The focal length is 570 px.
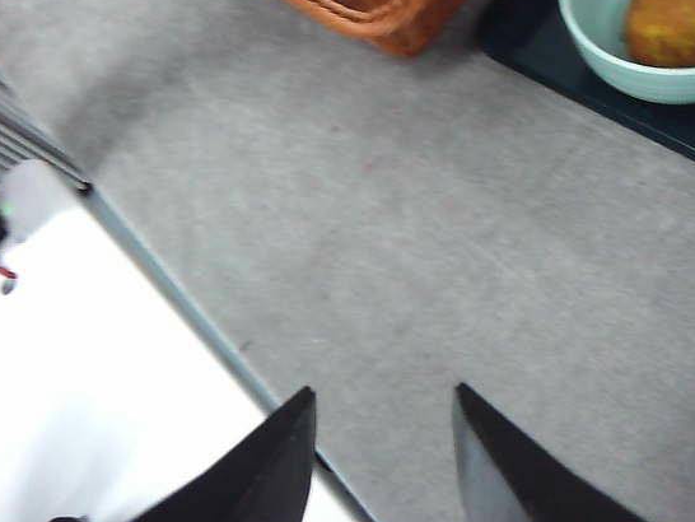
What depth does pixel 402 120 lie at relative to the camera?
1.230 feet

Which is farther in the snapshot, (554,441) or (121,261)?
(121,261)

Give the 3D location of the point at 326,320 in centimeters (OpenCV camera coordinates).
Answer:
(-1.2, 3.5, 34.3)

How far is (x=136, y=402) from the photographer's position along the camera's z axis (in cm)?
37.4

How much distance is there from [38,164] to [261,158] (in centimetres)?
22.1

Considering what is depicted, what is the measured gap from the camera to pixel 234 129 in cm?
43.3

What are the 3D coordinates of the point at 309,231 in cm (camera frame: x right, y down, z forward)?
(-2.4, -1.9, 37.2)

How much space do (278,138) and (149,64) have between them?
0.552 ft

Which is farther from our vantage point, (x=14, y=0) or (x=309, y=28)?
(x=14, y=0)

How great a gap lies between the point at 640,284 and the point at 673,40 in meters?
0.12

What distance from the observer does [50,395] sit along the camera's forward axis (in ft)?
1.33

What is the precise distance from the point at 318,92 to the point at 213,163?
0.306ft

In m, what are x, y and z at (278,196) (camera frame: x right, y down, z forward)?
(-0.047, -0.044, 0.393)

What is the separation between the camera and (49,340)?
0.42 m

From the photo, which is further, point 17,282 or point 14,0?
point 14,0

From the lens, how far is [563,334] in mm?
286

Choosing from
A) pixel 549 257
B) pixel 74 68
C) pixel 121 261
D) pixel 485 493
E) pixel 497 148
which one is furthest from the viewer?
pixel 74 68

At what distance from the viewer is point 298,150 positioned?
0.40 meters

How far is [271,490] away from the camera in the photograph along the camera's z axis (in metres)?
0.09

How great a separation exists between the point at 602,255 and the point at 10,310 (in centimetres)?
41.9

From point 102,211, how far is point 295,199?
17.4 cm

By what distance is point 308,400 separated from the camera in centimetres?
11.6

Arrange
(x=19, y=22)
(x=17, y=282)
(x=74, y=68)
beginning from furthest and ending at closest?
(x=19, y=22) → (x=74, y=68) → (x=17, y=282)
